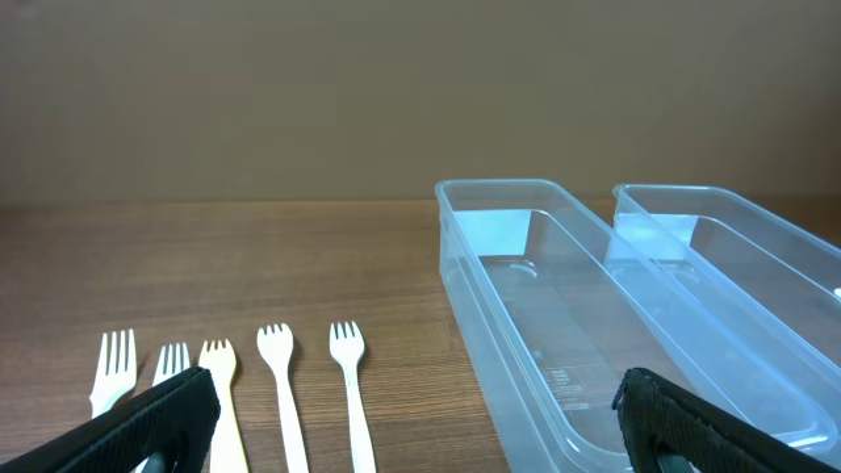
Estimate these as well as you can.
1. find the forward offset of the white plastic fork at (114, 381) from the fingertips along the gripper's pointing direction
Round it. Tell me briefly.
6 in ahead.
2. Say whether the arm needs to shift left or right to align with the white plastic fork at (114, 381). Tell me briefly.
Easy: left.
